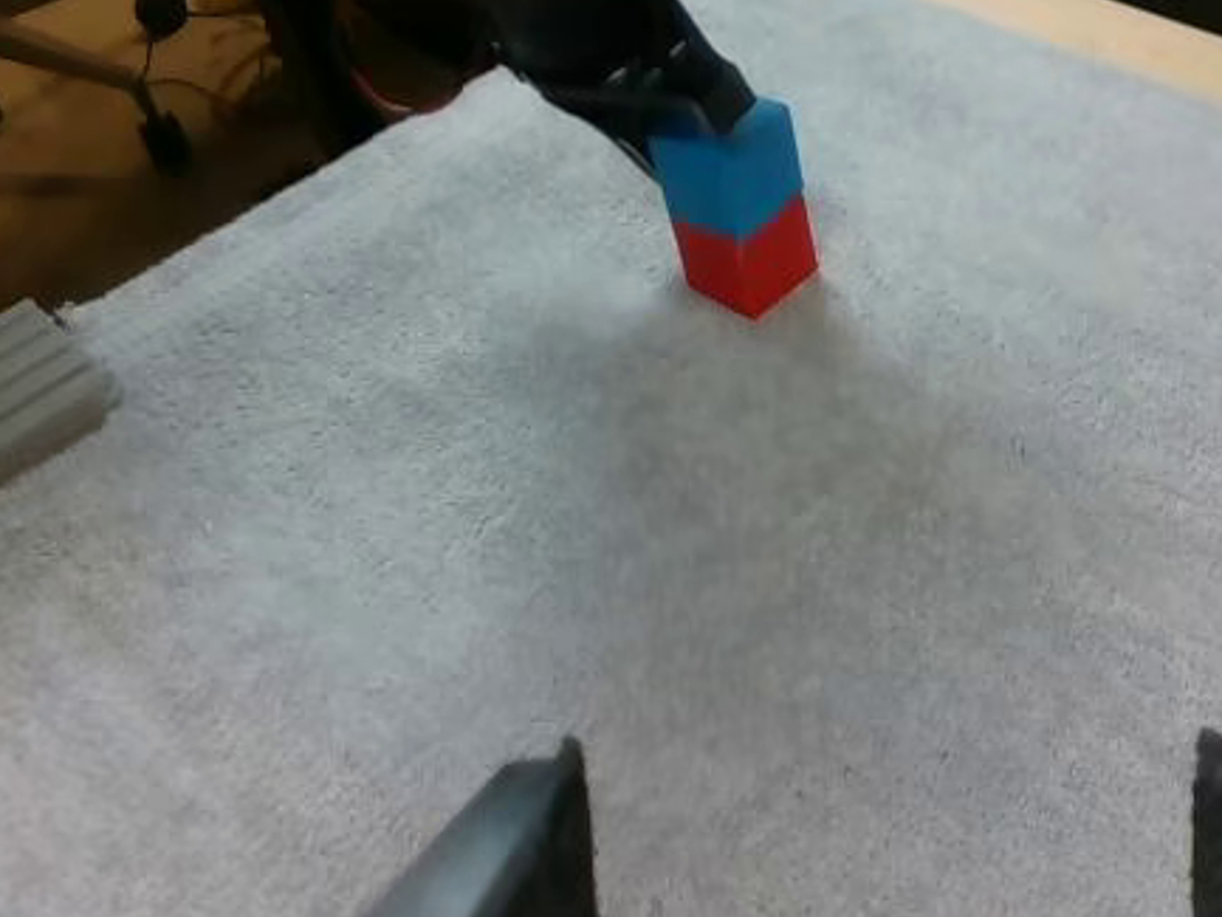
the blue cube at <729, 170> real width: 5.3 cm
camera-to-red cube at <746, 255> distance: 65.7 cm
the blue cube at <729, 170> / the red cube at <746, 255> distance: 4.0 cm
